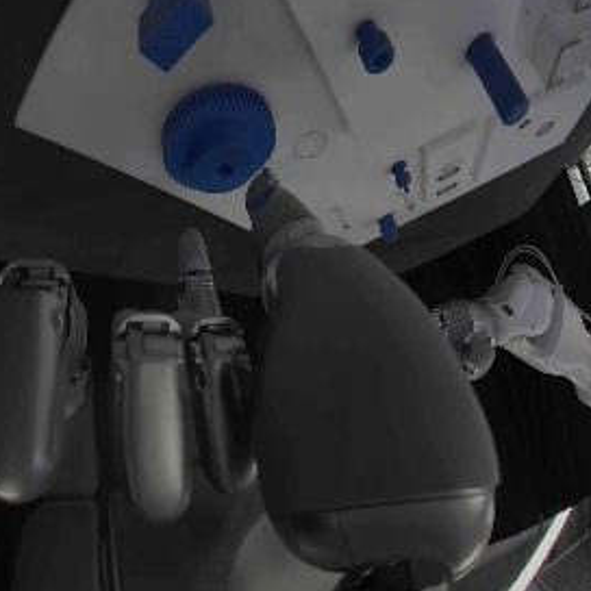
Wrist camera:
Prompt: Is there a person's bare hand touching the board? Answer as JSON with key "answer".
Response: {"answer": "no"}

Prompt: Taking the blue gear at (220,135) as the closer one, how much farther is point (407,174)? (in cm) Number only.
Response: 10.9

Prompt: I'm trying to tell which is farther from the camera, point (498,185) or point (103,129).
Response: point (498,185)

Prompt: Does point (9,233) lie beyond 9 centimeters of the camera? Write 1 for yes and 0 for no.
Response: 1

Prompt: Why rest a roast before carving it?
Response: So it keeps more of its juices

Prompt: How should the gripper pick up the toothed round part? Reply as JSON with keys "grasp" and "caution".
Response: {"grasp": "pinch the raised hub or opposite sides of the rim", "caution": "lift straight off the board and avoid scraping the teeth"}

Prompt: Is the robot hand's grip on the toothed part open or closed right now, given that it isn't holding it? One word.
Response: Open

